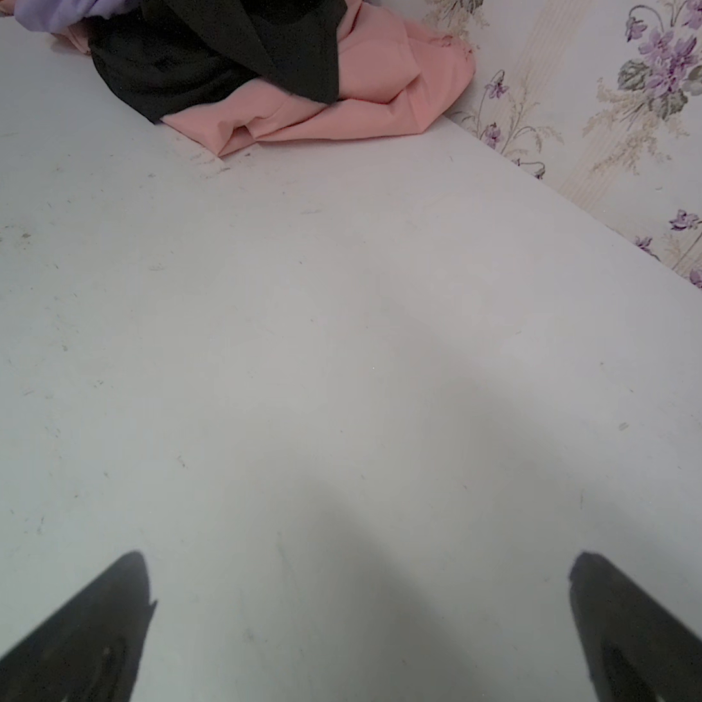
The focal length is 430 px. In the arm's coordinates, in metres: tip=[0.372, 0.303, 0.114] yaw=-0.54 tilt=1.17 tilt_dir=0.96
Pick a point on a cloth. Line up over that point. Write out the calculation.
Cloth: pixel (225, 31)
Going straight down, the gripper lands at: (306, 639)
Offset right in the image ≈ -0.088 m
Offset up in the image ≈ 0.330 m
Image right, in the arm's axes = (cos(yaw), sin(yaw)) = (cos(-0.54), sin(-0.54)) = (0.858, -0.514)
Image up, in the arm's axes = (-sin(yaw), cos(yaw)) = (0.514, 0.858)
Move = offset right × image right + offset up × image up = -0.088 × (0.858, -0.514) + 0.330 × (0.514, 0.858) = (0.094, 0.328) m
Target = tip + move = (0.372, 0.303) + (0.094, 0.328) = (0.466, 0.631) m
Distance to move = √(0.094² + 0.328²) = 0.341 m
Lined up already (within 0.02 m)? 0.341 ≥ 0.02, so no
